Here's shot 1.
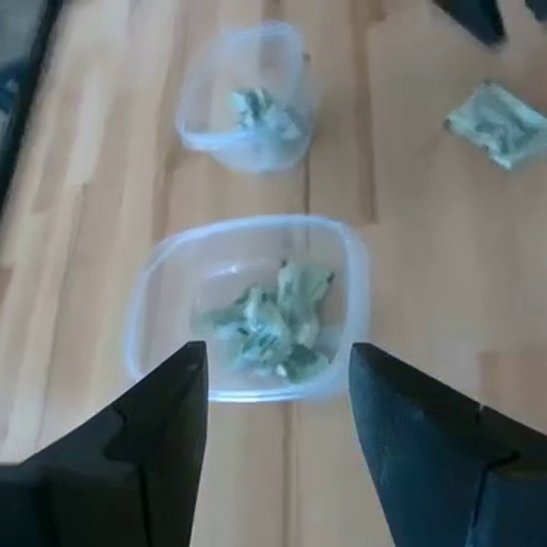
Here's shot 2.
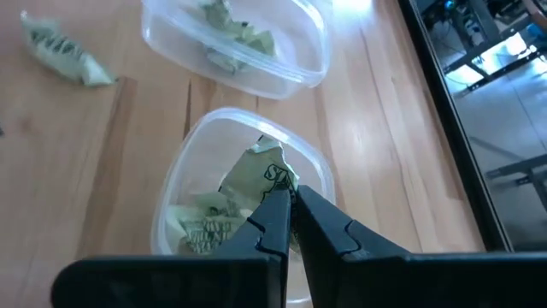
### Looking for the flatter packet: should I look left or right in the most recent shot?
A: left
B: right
A

